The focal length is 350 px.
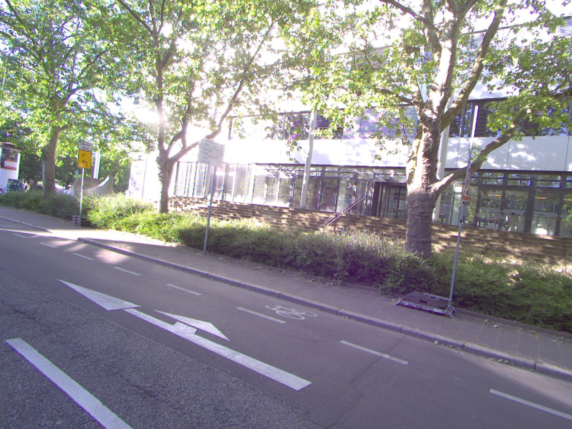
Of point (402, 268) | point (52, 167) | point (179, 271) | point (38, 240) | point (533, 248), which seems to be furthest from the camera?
point (52, 167)

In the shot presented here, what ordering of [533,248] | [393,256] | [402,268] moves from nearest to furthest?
1. [402,268]
2. [393,256]
3. [533,248]

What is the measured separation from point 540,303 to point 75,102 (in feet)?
66.0

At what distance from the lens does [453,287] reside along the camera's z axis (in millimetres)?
6884

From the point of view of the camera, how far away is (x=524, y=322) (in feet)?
21.5

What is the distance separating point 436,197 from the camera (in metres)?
8.39

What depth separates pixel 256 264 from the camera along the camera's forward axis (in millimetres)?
10466

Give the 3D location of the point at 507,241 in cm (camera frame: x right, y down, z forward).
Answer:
(891, 104, 1358)

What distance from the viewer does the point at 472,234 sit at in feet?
47.0

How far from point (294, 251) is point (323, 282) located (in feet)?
3.97

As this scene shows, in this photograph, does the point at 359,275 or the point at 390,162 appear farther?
the point at 390,162

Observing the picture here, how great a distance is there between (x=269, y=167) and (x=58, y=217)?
14.2m

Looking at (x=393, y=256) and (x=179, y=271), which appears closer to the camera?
(x=393, y=256)

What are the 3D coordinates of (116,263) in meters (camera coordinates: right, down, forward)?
(-4.20, 1.17, 9.07)

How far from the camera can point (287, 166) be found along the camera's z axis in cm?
3124

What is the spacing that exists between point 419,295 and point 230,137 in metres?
25.5

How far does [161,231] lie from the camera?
13118mm

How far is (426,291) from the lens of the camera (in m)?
7.77

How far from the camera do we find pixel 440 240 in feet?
47.4

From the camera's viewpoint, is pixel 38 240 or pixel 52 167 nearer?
pixel 38 240

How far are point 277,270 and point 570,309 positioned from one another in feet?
22.0

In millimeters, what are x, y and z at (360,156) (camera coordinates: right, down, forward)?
(4842, -3655, 22750)

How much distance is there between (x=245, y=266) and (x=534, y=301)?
23.5ft
